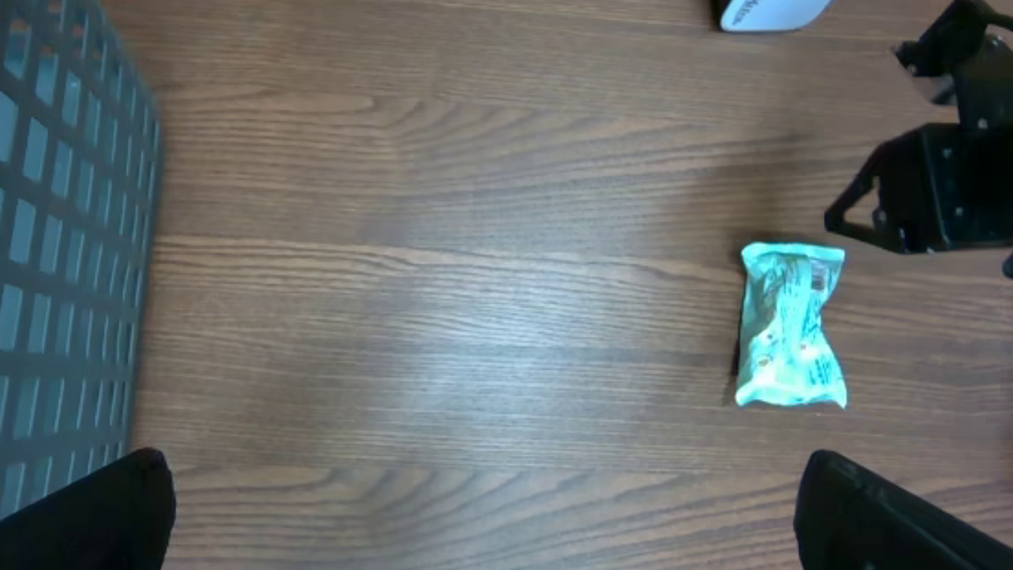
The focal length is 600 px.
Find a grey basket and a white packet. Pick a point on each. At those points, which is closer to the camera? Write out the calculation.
Grey basket: at (22, 123), depth ≈ 24.5 cm
White packet: at (788, 372), depth ≈ 43.9 cm
Depths: 24.5 < 43.9
Closer: grey basket
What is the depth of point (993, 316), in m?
0.495
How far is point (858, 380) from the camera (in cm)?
47.0
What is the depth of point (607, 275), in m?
0.465
